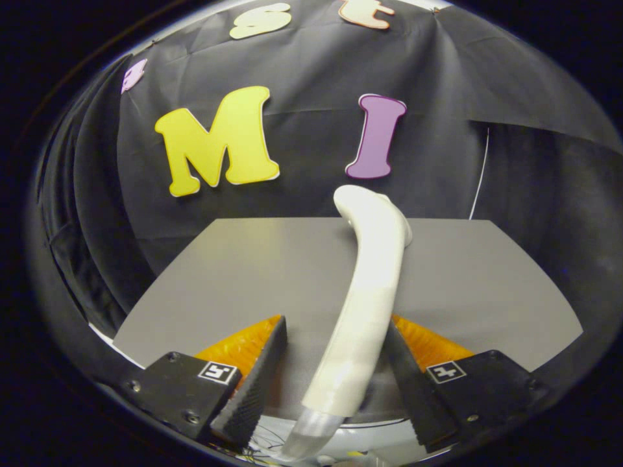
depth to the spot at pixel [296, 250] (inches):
9.9
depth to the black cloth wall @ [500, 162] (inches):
13.5
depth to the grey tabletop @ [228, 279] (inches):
8.1
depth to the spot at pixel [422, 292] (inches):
6.7
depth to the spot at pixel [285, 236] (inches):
11.2
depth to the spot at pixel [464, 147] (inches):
16.2
